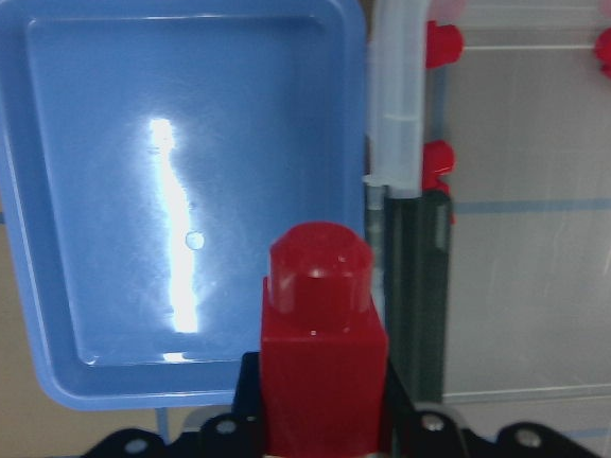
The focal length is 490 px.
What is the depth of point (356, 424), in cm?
11.1
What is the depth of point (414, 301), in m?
0.229
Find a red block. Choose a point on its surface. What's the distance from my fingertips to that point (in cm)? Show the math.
Where the fingertips would meet: at (314, 381), depth ≈ 16.0 cm
Red block: at (323, 357), depth ≈ 12.1 cm
Forward = object depth - fingertip depth = 12.1 - 16.0 = -3.9 cm
Right of the fingertips ≈ -0.1 cm
Down from the fingertips ≈ -2.0 cm
Total distance = √(forward² + right² + down²) = √((-3.9)² + (-0.1)² + (-2.0)²) = 4.4 cm
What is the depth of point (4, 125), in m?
0.343
